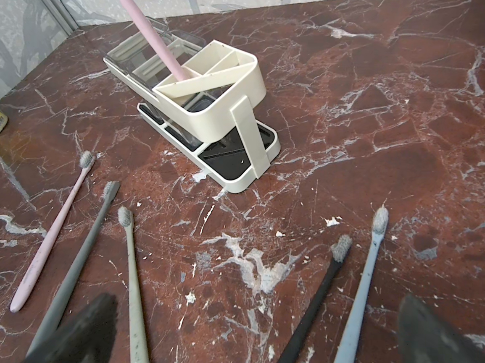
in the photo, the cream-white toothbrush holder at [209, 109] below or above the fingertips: Above.
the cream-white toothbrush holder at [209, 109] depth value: 23.0 cm.
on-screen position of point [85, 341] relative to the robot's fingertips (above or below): Below.
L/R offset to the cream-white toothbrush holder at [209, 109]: Left: 3.8 cm.
